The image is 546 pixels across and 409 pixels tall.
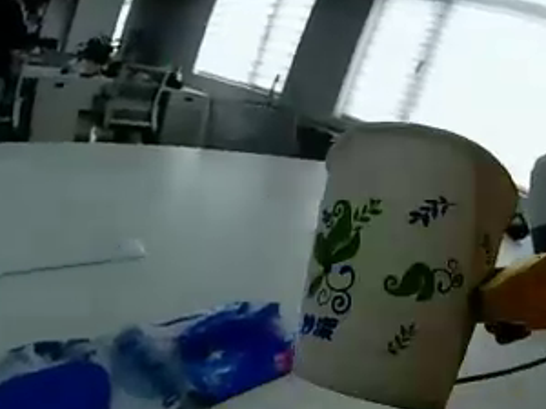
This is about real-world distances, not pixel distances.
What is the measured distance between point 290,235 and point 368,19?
2.560m

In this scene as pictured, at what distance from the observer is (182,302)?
41.4 cm

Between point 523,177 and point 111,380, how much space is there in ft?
7.567

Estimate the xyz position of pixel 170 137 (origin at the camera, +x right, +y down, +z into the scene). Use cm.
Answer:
(-93.6, -60.9, 334.9)

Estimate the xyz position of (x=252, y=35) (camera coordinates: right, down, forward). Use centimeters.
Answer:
(-28.4, -171.6, 366.9)

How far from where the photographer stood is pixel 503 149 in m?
2.003

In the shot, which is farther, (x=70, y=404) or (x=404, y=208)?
(x=70, y=404)

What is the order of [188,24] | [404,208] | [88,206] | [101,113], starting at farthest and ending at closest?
[188,24] > [101,113] > [88,206] > [404,208]

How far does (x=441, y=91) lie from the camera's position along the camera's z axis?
2.302 metres

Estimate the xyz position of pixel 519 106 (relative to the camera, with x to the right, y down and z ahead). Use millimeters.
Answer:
(1433, -647, 1922)

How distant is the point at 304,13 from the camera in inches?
125.54

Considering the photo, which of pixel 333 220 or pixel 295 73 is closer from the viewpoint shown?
pixel 333 220

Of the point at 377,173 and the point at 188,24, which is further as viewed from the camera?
the point at 188,24

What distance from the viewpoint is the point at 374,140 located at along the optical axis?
0.376 feet

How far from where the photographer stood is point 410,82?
8.082 ft

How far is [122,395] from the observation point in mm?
257

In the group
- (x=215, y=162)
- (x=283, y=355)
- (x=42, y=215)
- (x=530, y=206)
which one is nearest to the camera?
(x=530, y=206)

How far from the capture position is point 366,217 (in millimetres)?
110

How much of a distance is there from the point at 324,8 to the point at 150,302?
318.4cm

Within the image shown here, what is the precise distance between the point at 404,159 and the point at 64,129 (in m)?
3.246

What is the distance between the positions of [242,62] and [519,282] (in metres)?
3.956

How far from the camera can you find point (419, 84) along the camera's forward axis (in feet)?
7.919

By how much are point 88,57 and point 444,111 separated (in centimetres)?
306.8
